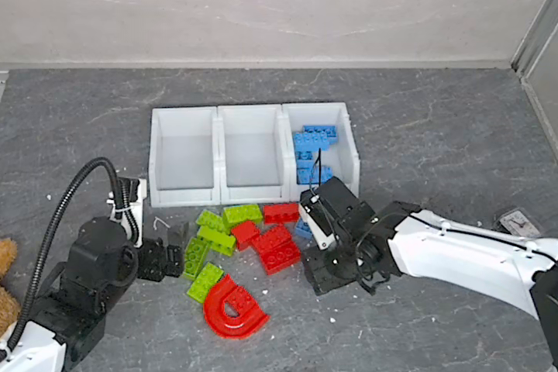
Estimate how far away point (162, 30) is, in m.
1.205
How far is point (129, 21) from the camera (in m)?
1.176
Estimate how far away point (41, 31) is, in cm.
119.8
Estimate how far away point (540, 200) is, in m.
1.024
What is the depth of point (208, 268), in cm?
92.9
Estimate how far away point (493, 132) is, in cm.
112.8
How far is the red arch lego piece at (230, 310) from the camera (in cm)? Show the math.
Edges: (208, 288), (253, 333)
Physical size ≈ 9.7 cm
Size in the image = √((253 - 208)² + (333 - 288)²) = 64 px
Focal length ≈ 560 px
Depth = focal length · physical size / size in the image = 560 · 9.7 / 64 = 84.9 cm
